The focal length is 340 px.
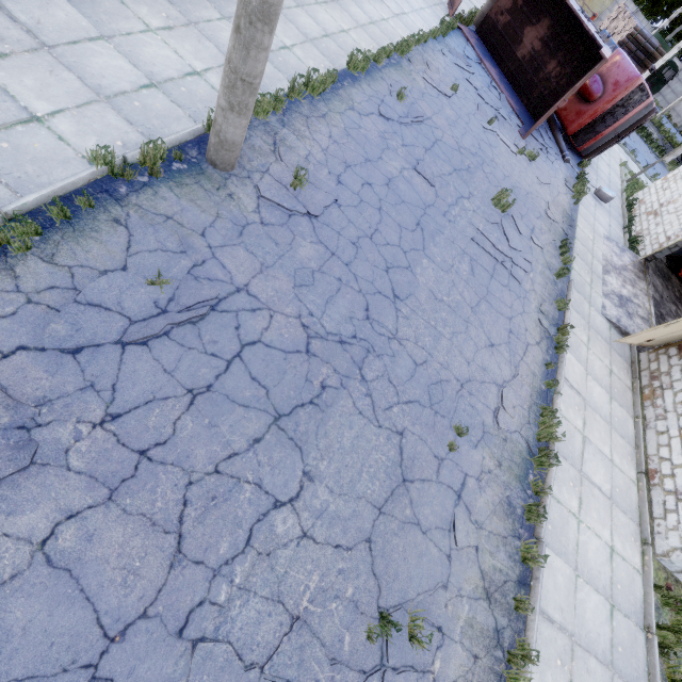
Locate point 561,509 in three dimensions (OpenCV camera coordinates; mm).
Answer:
(4225, 3243, 6547)

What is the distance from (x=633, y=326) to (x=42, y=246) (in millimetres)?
14962

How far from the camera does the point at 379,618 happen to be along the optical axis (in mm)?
4219

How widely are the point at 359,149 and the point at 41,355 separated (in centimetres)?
723

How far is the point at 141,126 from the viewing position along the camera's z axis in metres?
5.27

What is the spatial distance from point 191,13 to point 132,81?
276 centimetres

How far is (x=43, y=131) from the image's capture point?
450 centimetres

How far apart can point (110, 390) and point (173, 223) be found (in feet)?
8.25

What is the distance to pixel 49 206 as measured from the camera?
4.02 m

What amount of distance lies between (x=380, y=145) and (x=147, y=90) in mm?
5070

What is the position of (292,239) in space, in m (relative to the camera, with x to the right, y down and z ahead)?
(-0.84, -1.75, 5.88)

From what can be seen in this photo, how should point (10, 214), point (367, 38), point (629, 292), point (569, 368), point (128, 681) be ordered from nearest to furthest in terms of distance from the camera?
point (128, 681), point (10, 214), point (569, 368), point (367, 38), point (629, 292)

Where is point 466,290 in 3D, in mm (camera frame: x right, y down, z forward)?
(2866, -1159, 7805)

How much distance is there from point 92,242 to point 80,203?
56 cm

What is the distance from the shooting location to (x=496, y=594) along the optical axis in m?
5.15

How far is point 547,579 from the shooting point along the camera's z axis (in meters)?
5.63

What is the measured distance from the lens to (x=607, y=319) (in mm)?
10969

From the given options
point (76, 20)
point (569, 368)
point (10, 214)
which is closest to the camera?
point (10, 214)

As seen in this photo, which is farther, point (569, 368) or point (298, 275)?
point (569, 368)

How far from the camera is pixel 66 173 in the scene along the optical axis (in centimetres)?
444

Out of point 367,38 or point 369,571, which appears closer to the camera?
point 369,571

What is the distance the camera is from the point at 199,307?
4.62m

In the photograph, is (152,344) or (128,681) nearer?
(128,681)
